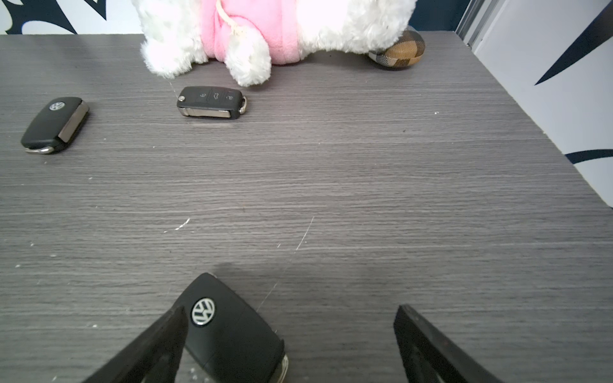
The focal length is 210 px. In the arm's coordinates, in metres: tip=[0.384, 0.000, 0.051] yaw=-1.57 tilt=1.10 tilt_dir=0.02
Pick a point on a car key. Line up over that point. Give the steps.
Car key: pixel (229, 331)
Where the gripper would land: (300, 328)
Offset right in the picture: about -0.038 m
Offset up in the picture: about -0.004 m
Picture right, in the arm's axes = (cos(yaw), sin(yaw)) = (cos(-1.57), sin(-1.57)) = (0.001, -1.000)
Picture up, in the arm's axes = (-sin(yaw), cos(yaw)) = (1.000, 0.001)
Move = offset right * picture right + offset up * picture up = -0.038 * (0.001, -1.000) + (-0.004) * (1.000, 0.001) = (-0.004, 0.038) m
Goal = tip + move = (0.384, 0.000) + (-0.004, 0.038) = (0.380, 0.038) m
Length of the move = sqrt((-0.004)^2 + 0.038^2) = 0.038 m
Lined up already (within 0.02 m)? 0.038 >= 0.02, so no
